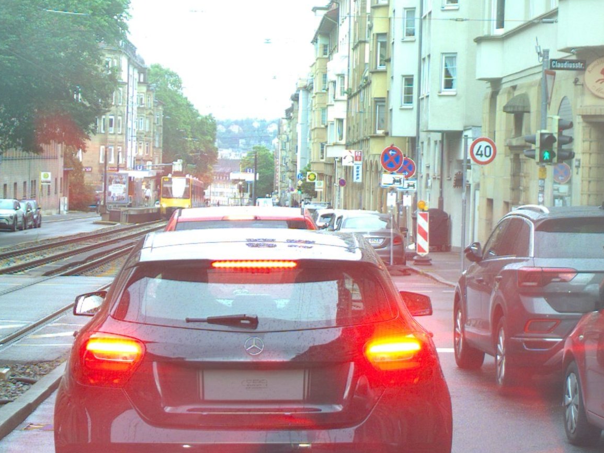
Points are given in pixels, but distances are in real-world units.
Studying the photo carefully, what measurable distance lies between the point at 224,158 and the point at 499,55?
41.7 metres

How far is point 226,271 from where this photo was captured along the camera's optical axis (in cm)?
769

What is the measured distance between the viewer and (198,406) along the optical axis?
7.54 m

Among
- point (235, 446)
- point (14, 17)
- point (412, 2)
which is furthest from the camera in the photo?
point (412, 2)

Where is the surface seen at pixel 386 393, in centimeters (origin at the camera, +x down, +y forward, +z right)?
(71, 770, 36)

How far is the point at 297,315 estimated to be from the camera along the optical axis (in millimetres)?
7519

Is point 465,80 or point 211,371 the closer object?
point 211,371

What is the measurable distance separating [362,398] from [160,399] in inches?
33.8

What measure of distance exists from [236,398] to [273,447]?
0.84ft

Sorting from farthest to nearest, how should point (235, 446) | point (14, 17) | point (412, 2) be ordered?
point (412, 2) > point (14, 17) > point (235, 446)

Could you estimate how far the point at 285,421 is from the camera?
7.54 m

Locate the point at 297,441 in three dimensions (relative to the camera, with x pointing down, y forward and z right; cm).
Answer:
(90, 753, -2)

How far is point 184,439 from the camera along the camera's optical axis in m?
7.54

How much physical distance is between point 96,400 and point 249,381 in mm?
663

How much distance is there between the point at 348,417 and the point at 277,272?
0.71 m

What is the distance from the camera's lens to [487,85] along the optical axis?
56.8m

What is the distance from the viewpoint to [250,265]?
25.2 feet

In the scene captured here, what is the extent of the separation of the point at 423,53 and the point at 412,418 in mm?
65574

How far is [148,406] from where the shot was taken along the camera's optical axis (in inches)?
298

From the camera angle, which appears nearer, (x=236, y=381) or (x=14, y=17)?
(x=236, y=381)

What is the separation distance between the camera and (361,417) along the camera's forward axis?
757 cm

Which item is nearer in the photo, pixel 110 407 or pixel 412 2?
pixel 110 407

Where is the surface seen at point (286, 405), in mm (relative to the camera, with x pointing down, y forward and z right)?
(752, 7568, -65)
